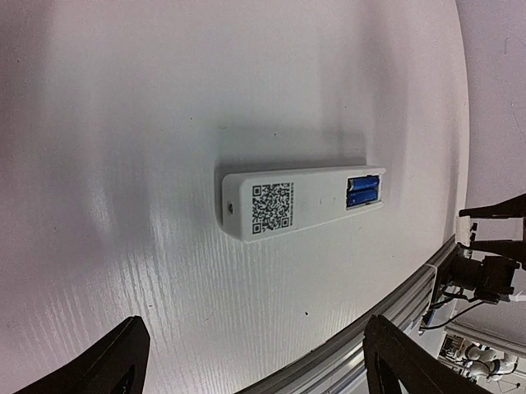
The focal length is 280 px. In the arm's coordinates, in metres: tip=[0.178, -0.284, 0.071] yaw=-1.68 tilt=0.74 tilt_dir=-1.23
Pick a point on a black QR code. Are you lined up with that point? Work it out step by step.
Black QR code: at (273, 200)
Going straight down, the gripper lands at: (175, 274)
Error right in the picture ~ 0.049 m
Error up in the picture ~ 0.040 m
Picture right, in the arm's axes = (cos(yaw), sin(yaw)) = (cos(-1.68), sin(-1.68)) = (-0.109, -0.994)
Picture up, in the arm's axes = (-sin(yaw), cos(yaw)) = (0.994, -0.109)
Move = error right * picture right + error up * picture up = 0.049 * (-0.109, -0.994) + 0.040 * (0.994, -0.109) = (0.034, -0.053) m
Goal = tip + move = (0.178, -0.284) + (0.034, -0.053) = (0.212, -0.337) m
Distance to move = sqrt(0.034**2 + (-0.053)**2) = 0.063 m
Lined up (within 0.02 m)? 0.063 >= 0.02, so no
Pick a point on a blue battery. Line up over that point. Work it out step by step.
Blue battery: at (360, 197)
Going straight down, the gripper lands at: (175, 274)
Error right in the picture ~ 0.134 m
Error up in the picture ~ 0.034 m
Picture right, in the arm's axes = (cos(yaw), sin(yaw)) = (cos(-1.68), sin(-1.68)) = (-0.109, -0.994)
Picture up, in the arm's axes = (-sin(yaw), cos(yaw)) = (0.994, -0.109)
Move = error right * picture right + error up * picture up = 0.134 * (-0.109, -0.994) + 0.034 * (0.994, -0.109) = (0.019, -0.137) m
Goal = tip + move = (0.178, -0.284) + (0.019, -0.137) = (0.197, -0.421) m
Distance to move = sqrt(0.019**2 + (-0.137)**2) = 0.138 m
Lined up before the move (within 0.02 m)? 0.138 >= 0.02, so no
